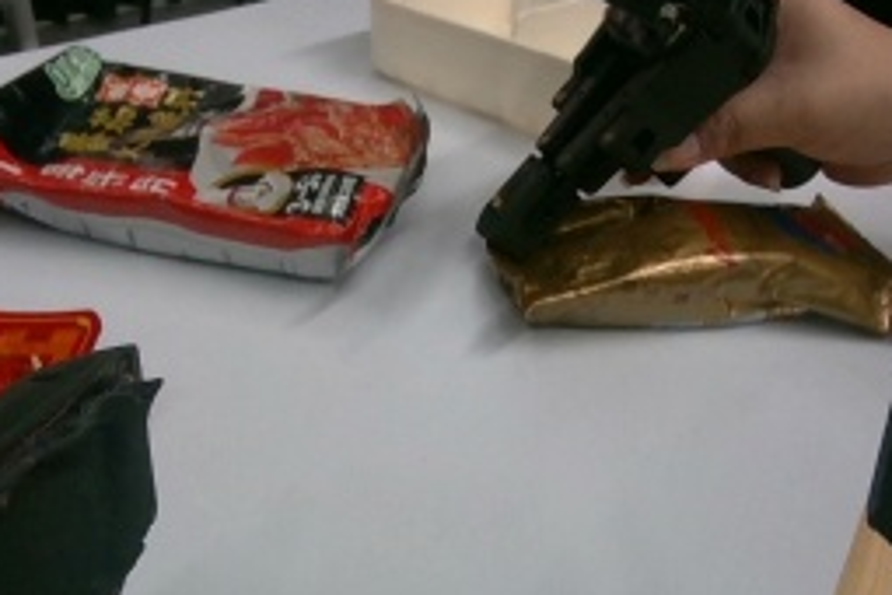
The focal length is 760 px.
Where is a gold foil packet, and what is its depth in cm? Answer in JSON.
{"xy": [655, 260], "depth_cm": 29.7}
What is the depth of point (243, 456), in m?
0.233
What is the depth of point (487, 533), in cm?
22.2
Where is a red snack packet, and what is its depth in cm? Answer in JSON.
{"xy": [166, 162], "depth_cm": 32.5}
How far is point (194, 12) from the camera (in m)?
2.443
